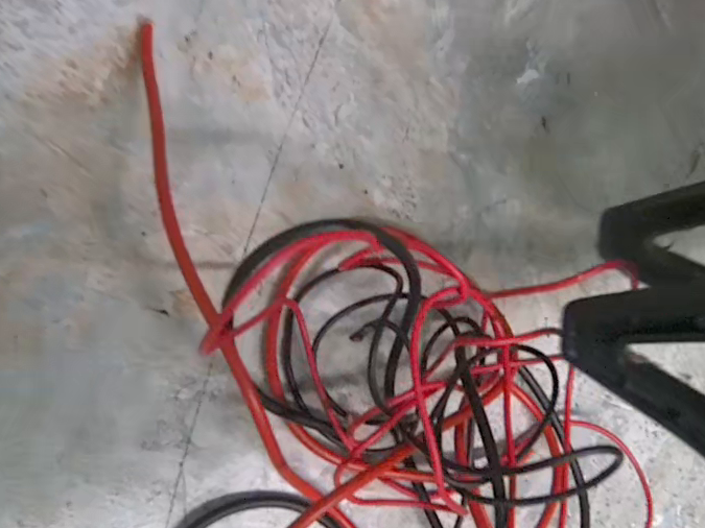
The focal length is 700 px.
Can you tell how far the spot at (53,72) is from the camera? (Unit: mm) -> Its depth is about 183 millimetres.
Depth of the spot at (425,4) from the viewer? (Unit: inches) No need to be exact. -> Its depth is about 9 inches.
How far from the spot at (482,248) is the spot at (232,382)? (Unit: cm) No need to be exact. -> About 9 centimetres, straight-line.
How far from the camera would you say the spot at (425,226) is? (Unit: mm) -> About 224 millimetres from the camera.
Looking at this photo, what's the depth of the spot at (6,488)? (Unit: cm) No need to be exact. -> About 17 centimetres.
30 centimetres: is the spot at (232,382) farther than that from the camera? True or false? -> False.
